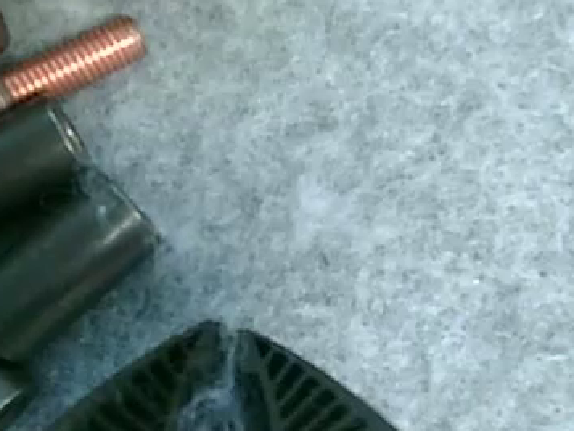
distance from camera to the surface at <340, 140>? Don't use digits. Answer: one hundred forty-four millimetres
What's the length of the vector from the surface at <552, 61> to the surface at <561, 417>? Don't use digits. Answer: seventy millimetres
Camera-to-surface at <552, 61> range? Don't use digits. Answer: one hundred forty-eight millimetres
At what distance from the camera does the surface at <362, 71> appear? Don't use digits. Answer: one hundred forty-seven millimetres
For this image, determine the depth of the surface at <561, 417>. Don't use digits. Answer: one hundred thirty-nine millimetres
distance from camera to the surface at <256, 227>? Don't use digits. Answer: one hundred forty-two millimetres
How far does the surface at <192, 160> lie from the point of view of this shot? Don't use digits. Answer: one hundred forty-three millimetres
